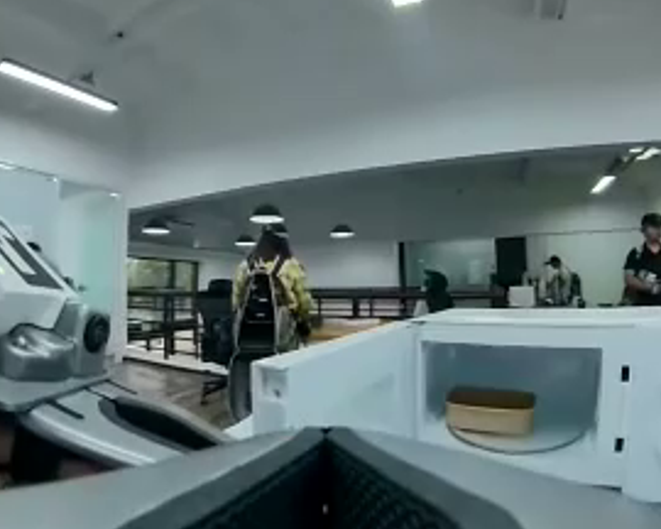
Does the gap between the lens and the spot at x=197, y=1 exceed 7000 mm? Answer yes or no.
no
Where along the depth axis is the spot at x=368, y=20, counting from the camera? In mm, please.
Its depth is about 3203 mm.
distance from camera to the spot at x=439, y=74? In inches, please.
That's 117.3 in.
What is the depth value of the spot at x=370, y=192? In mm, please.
Roughly 5169 mm from the viewpoint.
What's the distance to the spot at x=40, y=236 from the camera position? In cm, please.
Roughly 363.9 cm.
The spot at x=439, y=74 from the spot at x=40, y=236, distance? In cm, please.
461.7 cm
